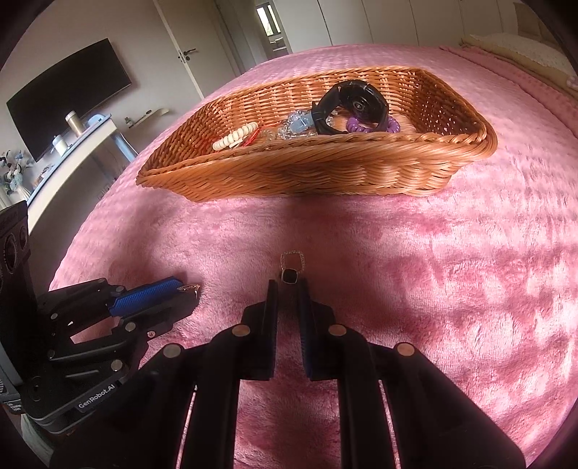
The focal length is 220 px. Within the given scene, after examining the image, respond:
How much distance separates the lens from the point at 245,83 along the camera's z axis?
61.0 cm

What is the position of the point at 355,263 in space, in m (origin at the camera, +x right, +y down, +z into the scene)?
(0.039, 0.017, 0.125)

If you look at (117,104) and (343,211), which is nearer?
(343,211)

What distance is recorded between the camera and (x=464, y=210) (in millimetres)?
121

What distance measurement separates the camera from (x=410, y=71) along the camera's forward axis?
0.174 meters

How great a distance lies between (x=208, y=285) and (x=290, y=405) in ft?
0.311

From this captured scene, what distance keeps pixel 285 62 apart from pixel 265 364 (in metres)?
1.082

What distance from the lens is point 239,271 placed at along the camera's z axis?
0.475 ft

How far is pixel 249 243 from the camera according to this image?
0.158 m

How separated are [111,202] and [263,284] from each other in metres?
0.395

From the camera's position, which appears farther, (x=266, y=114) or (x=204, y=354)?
(x=266, y=114)

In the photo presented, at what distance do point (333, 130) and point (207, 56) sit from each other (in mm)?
2668

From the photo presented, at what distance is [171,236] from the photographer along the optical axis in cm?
19.4

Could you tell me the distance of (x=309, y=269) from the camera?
0.131 meters

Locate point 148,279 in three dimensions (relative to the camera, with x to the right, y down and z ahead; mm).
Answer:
(-123, 39, 166)

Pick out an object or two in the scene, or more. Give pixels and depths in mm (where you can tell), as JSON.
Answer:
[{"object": "cream bead bracelet", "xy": [235, 137]}, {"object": "low cabinet", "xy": [80, 159]}, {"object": "wicker basket", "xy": [307, 173], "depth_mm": 142}, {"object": "pink plush bedspread", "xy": [434, 289], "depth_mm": 100}, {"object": "small gold earring", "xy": [190, 288], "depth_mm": 143}, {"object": "black watch", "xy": [352, 103], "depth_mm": 166}]

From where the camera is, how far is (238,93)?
10.05 inches

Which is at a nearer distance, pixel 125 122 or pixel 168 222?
pixel 168 222
